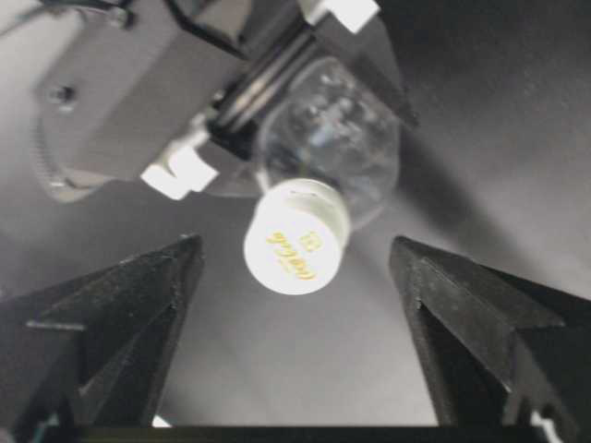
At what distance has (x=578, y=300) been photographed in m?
0.099

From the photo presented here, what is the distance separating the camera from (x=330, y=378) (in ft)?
1.478

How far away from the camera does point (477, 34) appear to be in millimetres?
332

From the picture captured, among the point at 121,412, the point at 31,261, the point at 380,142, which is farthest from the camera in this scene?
the point at 31,261

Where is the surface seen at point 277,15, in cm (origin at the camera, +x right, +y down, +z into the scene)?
(-0.6, -9.3, 26.0)

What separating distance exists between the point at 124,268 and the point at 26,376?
4.5 centimetres

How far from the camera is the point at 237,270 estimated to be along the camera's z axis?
42.4 cm

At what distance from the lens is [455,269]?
0.119 metres

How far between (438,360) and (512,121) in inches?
10.23

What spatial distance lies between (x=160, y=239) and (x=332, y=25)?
0.226 meters

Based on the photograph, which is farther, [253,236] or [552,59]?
[552,59]

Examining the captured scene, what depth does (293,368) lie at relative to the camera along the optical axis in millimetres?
453

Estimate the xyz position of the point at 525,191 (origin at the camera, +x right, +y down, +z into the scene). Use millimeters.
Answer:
(142, -23, 363)

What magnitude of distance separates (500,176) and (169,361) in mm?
281

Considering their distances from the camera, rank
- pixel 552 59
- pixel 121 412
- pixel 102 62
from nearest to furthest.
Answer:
pixel 121 412 < pixel 102 62 < pixel 552 59

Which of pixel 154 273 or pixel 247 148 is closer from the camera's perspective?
pixel 154 273

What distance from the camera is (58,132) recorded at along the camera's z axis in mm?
191

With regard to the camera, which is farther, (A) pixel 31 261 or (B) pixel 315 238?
(A) pixel 31 261

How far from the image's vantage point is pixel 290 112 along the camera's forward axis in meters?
0.267

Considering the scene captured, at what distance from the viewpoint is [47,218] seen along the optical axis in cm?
43.7

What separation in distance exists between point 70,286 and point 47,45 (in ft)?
1.022

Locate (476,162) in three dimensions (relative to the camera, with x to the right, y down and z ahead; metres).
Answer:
(0.112, -0.040, 0.361)

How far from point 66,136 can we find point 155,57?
0.140 ft
